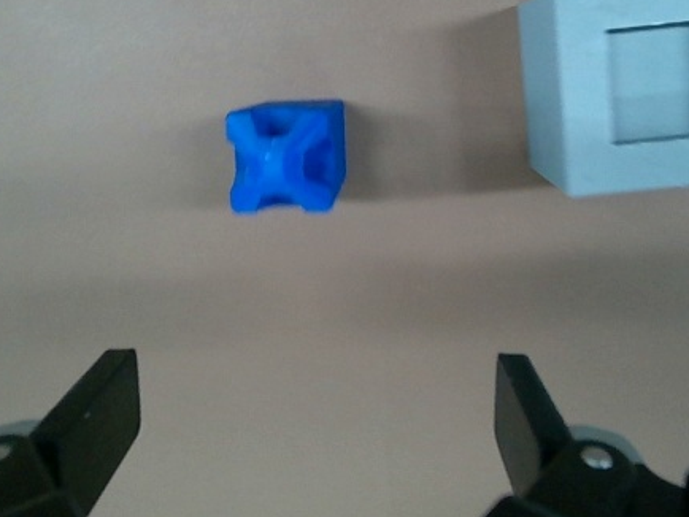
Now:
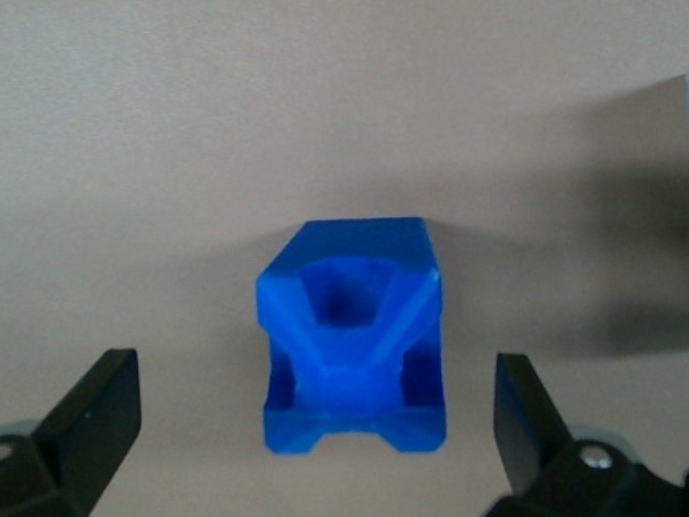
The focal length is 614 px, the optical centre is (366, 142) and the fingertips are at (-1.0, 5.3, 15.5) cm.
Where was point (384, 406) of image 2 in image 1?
[295, 180]
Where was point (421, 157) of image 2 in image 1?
[341, 59]
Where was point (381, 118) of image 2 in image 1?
[315, 33]
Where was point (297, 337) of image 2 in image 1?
[246, 142]
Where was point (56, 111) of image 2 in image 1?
[97, 26]
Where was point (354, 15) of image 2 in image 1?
out of view
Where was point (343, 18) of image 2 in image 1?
out of view
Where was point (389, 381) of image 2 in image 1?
[297, 167]
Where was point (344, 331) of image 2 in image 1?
[272, 139]
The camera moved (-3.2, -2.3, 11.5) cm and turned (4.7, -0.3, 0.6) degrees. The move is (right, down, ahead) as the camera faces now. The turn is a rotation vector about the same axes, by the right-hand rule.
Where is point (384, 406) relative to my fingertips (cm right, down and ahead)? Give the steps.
Same point in image 1: (295, 180)
Lens distortion: small
With the camera's turn undone = (295, 180) rotated by (-4.7, 0.3, -0.6) degrees = (298, 232)
Shift in y = 232 - 406 = -174 px
Pixels from centre = 232 - 142 = 90 px
Depth = (focal length * move down - pixels from centre * move ahead) / shift = (614 * (-2.3) - 90 * 11.5) / (-174) = (-1412.2 - 1035) / (-174) = -2447.2 / (-174) = 14.1 cm
Right of the camera = (x - centre x) * depth / focal length = (384 - 366) * 14.1 / 614 = 0.4 cm
Down from the camera = (y - centre y) * depth / focal length = (406 - 142) * 14.1 / 614 = 6.1 cm
From the fingertips = (right, down, depth) - fingertips = (0.4, 6.1, 14.1) - (-1.0, 5.3, 15.5) = (1.4, 0.8, -1.4) cm
Would the fingertips close on that exact spot? yes
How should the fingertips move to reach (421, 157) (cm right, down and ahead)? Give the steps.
Same point in image 1: (341, 59)
Lens distortion: small
With the camera's turn undone = (341, 59) rotated by (-4.7, 0.3, -0.6) degrees = (344, 110)
Shift in x = 344 - 421 = -77 px
Pixels from centre = 344 - 366 = -22 px
Depth = (focal length * move right - pixels from centre * move ahead) / shift = (614 * (-3.2) - (-22) * 11.5) / (-77) = (-1964.8 - (-253)) / (-77) = -1711.8 / (-77) = 22.2 cm
Right of the camera = (x - centre x) * depth / focal length = (421 - 366) * 22.2 / 614 = 2.0 cm
Down from the camera = (y - centre y) * depth / focal length = (157 - 142) * 22.2 / 614 = 0.5 cm
From the fingertips = (right, down, depth) - fingertips = (2.0, 0.5, 22.2) - (-1.0, 5.3, 15.5) = (3.0, -4.8, 6.7) cm
Would the fingertips close on that exact spot? no
